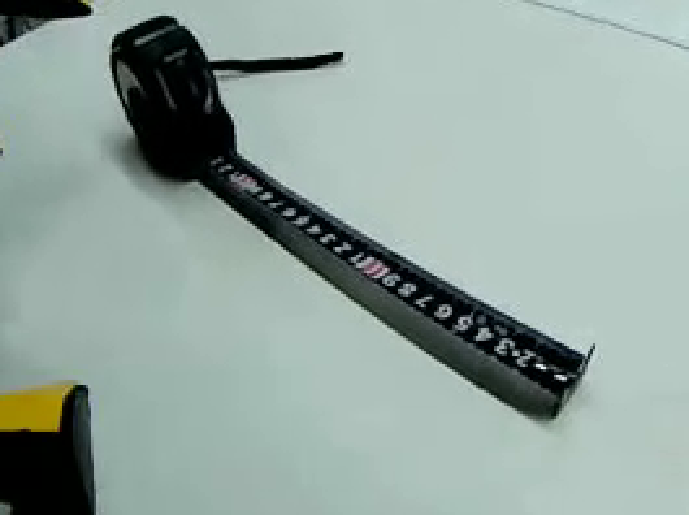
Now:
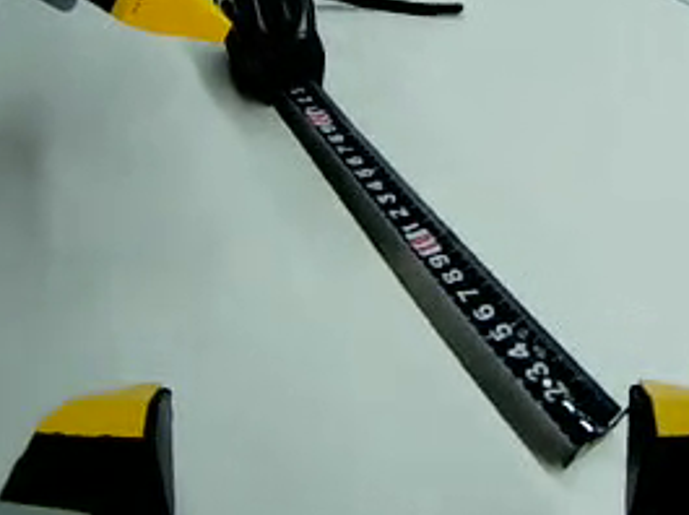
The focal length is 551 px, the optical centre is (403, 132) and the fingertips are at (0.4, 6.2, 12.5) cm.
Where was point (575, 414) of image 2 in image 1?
[548, 371]
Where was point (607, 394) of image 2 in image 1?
[570, 348]
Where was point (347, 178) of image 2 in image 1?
[285, 229]
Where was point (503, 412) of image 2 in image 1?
[484, 386]
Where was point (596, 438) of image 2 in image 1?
[572, 385]
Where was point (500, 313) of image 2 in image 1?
[457, 308]
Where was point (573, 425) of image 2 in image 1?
[549, 380]
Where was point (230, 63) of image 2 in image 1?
[143, 150]
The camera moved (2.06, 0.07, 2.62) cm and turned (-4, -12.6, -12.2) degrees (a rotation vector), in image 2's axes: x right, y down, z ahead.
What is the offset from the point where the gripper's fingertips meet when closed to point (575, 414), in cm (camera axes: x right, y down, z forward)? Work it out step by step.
In image 1: (548, 371)
Lens distortion: too large to triangulate
Estimated depth ≈ 15.5 cm
Right of the camera ≈ 5.6 cm
Down from the camera ≈ 9.1 cm
From the fingertips = (right, down, depth) − fingertips = (5.6, 9.1, 15.5) − (0.4, 6.2, 12.5) = (5.2, 2.9, 3.0) cm
Between the fingers? no
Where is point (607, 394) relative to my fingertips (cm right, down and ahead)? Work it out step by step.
In image 1: (570, 348)
Lens distortion: too large to triangulate
Estimated depth ≈ 15.9 cm
Right of the camera ≈ 6.8 cm
Down from the camera ≈ 8.7 cm
From the fingertips = (right, down, depth) − fingertips = (6.8, 8.7, 15.9) − (0.4, 6.2, 12.5) = (6.4, 2.5, 3.4) cm
Between the fingers? no
